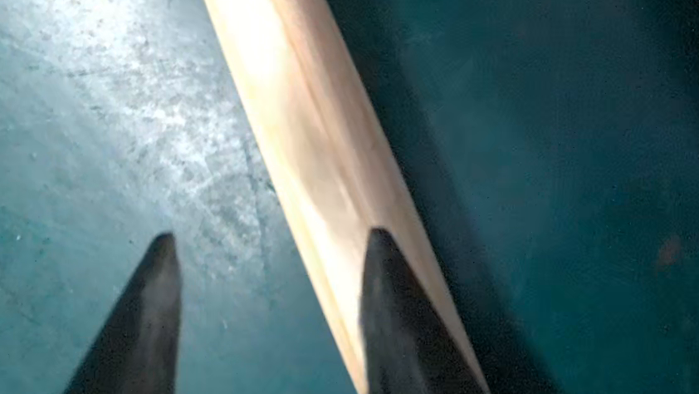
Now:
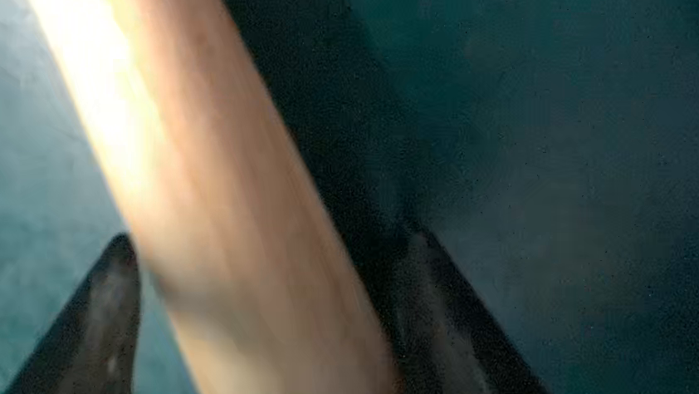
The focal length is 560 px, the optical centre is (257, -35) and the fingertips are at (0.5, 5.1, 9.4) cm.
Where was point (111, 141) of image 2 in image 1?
[233, 25]
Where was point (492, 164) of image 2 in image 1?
[477, 66]
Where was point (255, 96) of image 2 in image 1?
out of view
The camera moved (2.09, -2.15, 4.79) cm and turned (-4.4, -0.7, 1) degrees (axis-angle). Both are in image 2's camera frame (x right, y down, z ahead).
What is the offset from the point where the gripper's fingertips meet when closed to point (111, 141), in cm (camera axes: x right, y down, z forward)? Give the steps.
In image 1: (233, 25)
Lens distortion: small
With the camera's turn undone = (233, 25) rotated by (4.4, 0.7, -1) degrees = (241, -18)
Disparity in y = -18 - 141 = -159 px
Pixels from centre = -18 - (-35) = 17 px
Depth = (focal length * move down - pixels from centre * move ahead) / disparity = (560 * (-2.15) - 17 * 4.79) / (-159) = (-1204 - 81.43) / (-159) = -1285.43 / (-159) = 8.1 cm
Right of the camera = (x - centre x) * depth / focal length = (111 - 257) * 8.1 / 560 = -2.1 cm
Down from the camera = (y - centre y) * depth / focal length = (141 - (-35)) * 8.1 / 560 = 2.5 cm
From the fingertips = (right, down, depth) - fingertips = (-2.1, 2.5, 8.1) - (0.5, 5.1, 9.4) = (-2.6, -2.6, -1.3) cm
Between the fingers? no
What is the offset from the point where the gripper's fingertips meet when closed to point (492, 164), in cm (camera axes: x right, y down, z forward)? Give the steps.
In image 1: (477, 66)
Lens distortion: small
With the camera's turn undone = (477, 66) rotated by (4.4, 0.7, -1) degrees = (484, 19)
Disparity in y = 19 - 164 = -145 px
Pixels from centre = 19 - (-35) = 54 px
Depth = (focal length * move down - pixels from centre * move ahead) / disparity = (560 * (-2.15) - 54 * 4.79) / (-145) = (-1204 - 258.66) / (-145) = -1462.66 / (-145) = 10.1 cm
Right of the camera ≈ 4.2 cm
Down from the camera ≈ 3.4 cm
From the fingertips = (right, down, depth) - fingertips = (4.2, 3.4, 10.1) - (0.5, 5.1, 9.4) = (3.7, -1.7, 0.7) cm
Between the fingers? maybe
